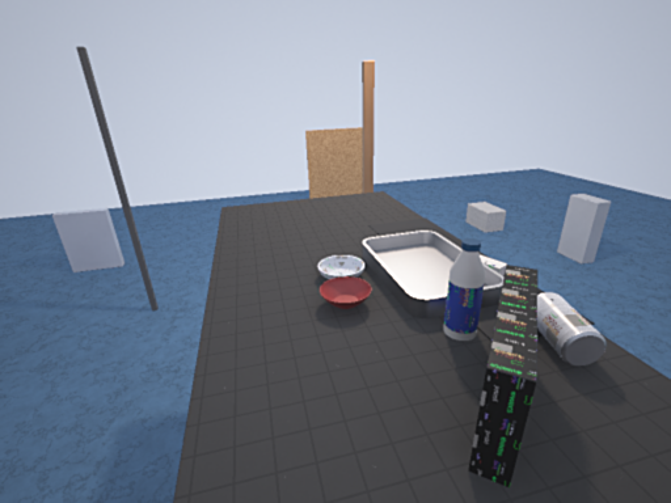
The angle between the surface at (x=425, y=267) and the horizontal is 0°.
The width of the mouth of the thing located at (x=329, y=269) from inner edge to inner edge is 10 cm.
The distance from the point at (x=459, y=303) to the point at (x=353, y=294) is 24 cm.
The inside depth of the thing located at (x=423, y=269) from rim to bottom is 4 cm.
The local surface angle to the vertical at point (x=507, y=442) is 0°.
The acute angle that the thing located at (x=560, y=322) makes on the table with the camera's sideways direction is 89°.
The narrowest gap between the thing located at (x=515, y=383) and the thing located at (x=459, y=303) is 3 cm.
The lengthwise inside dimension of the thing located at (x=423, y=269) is 32 cm.
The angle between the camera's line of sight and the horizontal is 24°.
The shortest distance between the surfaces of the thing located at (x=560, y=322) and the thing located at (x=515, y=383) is 4 cm.
